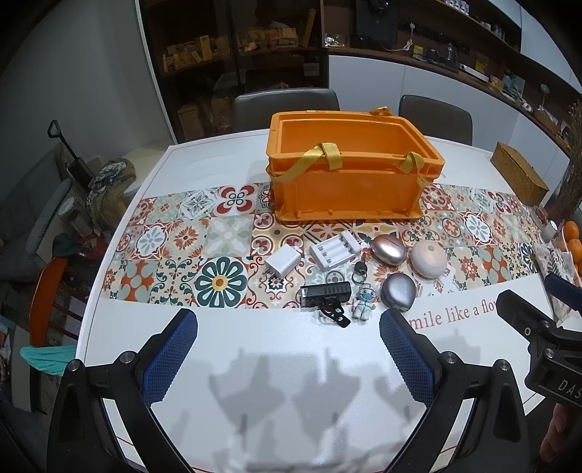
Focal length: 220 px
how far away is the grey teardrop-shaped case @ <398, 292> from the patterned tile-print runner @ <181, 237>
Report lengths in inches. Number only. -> 16.0
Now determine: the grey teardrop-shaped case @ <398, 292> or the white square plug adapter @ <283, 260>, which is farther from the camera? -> white square plug adapter
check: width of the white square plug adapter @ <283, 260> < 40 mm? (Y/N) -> N
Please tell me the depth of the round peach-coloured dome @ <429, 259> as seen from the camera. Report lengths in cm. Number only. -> 31.4
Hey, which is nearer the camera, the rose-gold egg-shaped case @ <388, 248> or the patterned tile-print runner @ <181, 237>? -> rose-gold egg-shaped case
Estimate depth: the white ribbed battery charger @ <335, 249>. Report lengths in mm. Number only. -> 367
